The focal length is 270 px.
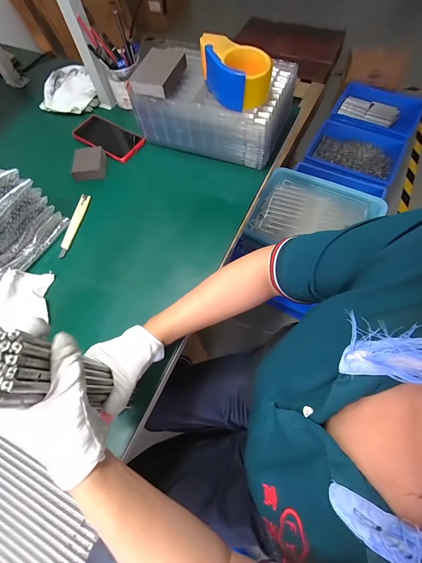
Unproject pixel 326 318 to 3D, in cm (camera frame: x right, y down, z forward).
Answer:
(11.1, 3.6, 25.9)

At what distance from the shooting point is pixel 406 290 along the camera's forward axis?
0.672 feet

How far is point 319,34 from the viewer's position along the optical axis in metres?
1.93

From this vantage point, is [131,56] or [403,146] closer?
[131,56]

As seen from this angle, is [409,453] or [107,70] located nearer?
[409,453]

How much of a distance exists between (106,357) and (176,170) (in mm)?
404

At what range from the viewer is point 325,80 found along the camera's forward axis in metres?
1.88

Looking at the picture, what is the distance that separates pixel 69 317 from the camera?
0.44 m

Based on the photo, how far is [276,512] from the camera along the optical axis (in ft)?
0.77

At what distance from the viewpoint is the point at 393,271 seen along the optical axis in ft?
0.70

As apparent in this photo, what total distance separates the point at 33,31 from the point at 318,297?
2.09m

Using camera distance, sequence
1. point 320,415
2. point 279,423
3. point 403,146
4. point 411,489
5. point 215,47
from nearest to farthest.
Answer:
1. point 411,489
2. point 320,415
3. point 279,423
4. point 215,47
5. point 403,146

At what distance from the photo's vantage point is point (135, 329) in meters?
0.37

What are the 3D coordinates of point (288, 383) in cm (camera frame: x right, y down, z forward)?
(7.8, 10.4, 27.3)

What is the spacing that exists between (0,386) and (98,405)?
0.14 metres

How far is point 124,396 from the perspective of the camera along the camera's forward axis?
12.20 inches

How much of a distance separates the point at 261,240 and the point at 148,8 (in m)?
2.11

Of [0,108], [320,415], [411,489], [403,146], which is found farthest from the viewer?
[403,146]

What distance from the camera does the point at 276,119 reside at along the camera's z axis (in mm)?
493

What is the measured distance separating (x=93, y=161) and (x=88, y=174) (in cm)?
2.8

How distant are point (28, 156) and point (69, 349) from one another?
2.872 feet

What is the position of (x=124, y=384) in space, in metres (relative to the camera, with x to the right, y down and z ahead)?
(-0.101, 0.121, 0.314)

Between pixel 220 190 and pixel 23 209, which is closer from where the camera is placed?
pixel 23 209
